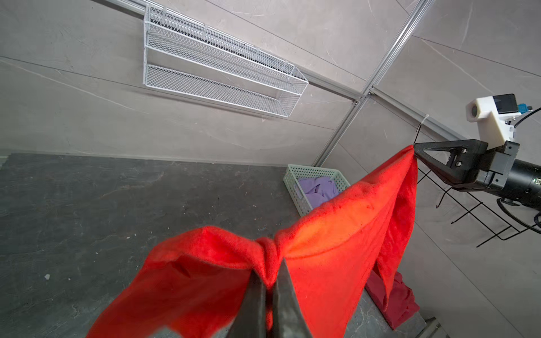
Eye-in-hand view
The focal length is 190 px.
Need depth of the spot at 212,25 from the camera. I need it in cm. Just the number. 51.2
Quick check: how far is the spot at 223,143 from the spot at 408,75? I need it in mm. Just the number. 788
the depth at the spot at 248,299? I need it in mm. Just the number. 68
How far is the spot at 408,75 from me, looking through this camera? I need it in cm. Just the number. 75.9
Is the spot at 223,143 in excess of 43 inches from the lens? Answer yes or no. no
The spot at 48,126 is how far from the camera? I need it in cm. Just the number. 50.9
